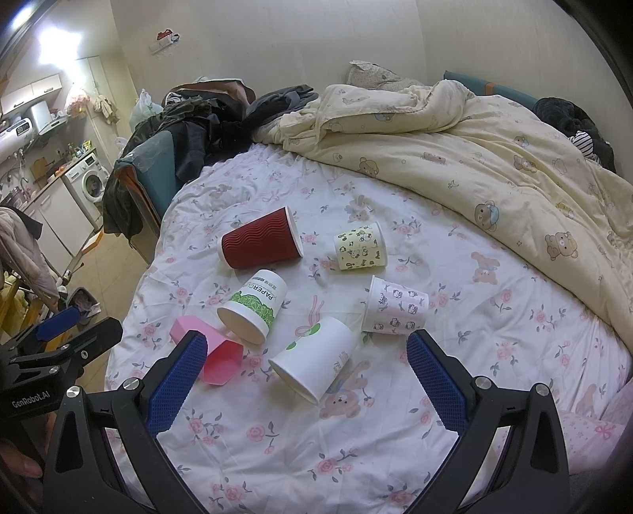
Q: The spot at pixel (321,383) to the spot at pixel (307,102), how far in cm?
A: 104.6 centimetres
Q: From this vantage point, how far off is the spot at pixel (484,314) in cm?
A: 25.0 centimetres
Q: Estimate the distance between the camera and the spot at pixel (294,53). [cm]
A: 113.0 centimetres
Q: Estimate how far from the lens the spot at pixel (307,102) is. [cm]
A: 88.1 centimetres
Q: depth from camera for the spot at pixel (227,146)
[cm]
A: 87.4 centimetres
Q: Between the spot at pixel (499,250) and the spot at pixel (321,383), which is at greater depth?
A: the spot at pixel (499,250)
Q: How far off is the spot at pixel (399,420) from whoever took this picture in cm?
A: 19.8 centimetres
